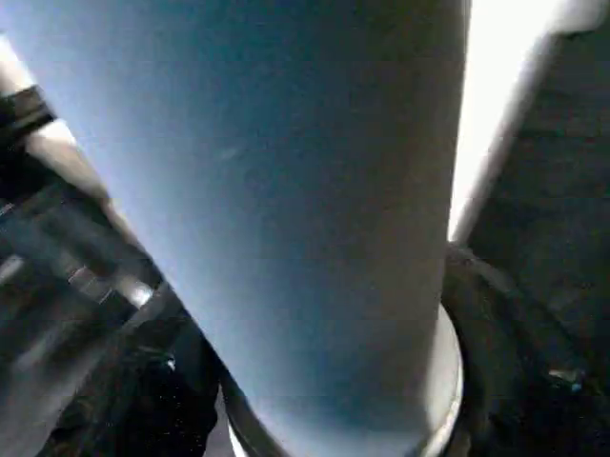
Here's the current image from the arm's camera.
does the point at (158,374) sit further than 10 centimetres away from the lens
no
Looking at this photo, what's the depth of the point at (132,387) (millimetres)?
approx. 65 millimetres
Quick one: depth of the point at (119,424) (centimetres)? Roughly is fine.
approx. 6 centimetres
